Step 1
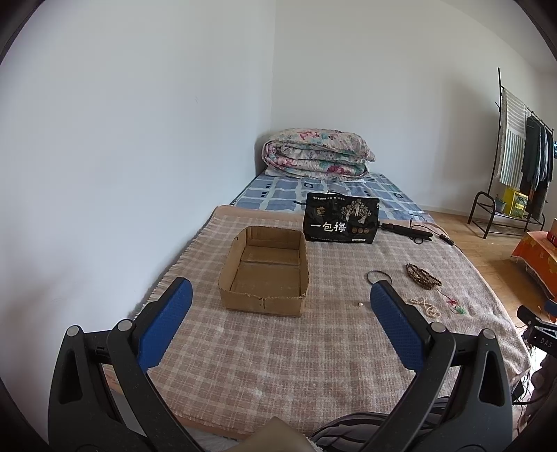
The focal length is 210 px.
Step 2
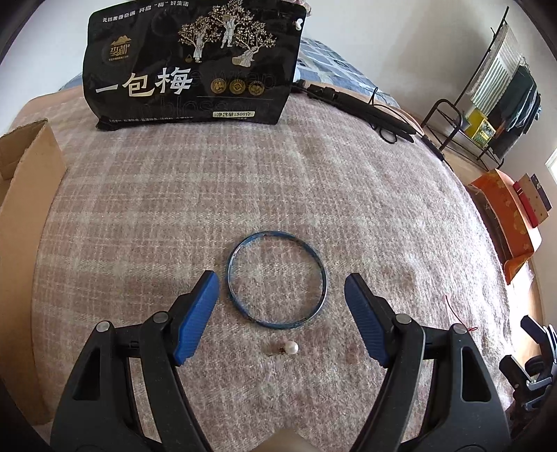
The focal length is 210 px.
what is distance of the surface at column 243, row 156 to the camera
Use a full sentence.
The distance from the camera to the surface at column 243, row 156 is 19.3 centimetres.

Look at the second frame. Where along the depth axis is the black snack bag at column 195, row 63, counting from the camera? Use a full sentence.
Seen from the camera, the black snack bag at column 195, row 63 lies at a depth of 15.9 centimetres.

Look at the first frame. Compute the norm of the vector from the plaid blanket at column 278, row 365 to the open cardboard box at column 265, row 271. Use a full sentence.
The real-world distance between the plaid blanket at column 278, row 365 and the open cardboard box at column 265, row 271 is approximately 24.8 centimetres.

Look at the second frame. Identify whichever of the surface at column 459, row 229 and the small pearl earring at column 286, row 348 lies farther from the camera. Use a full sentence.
Given the surface at column 459, row 229 and the small pearl earring at column 286, row 348, the farther one from the lens is the surface at column 459, row 229.

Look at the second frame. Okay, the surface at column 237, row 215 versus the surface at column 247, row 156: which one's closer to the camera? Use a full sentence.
Checking the surface at column 237, row 215 against the surface at column 247, row 156, the one with less depth is the surface at column 237, row 215.

